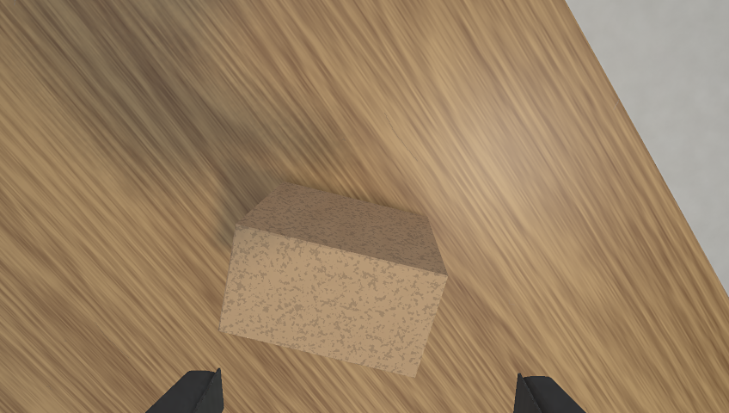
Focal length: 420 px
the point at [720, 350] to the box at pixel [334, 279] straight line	28.9 cm
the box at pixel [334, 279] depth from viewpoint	18.7 cm
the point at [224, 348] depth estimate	30.7 cm
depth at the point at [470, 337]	29.6 cm
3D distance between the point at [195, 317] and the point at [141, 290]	4.3 cm
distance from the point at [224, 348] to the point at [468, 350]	17.7 cm
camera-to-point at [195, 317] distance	30.2 cm
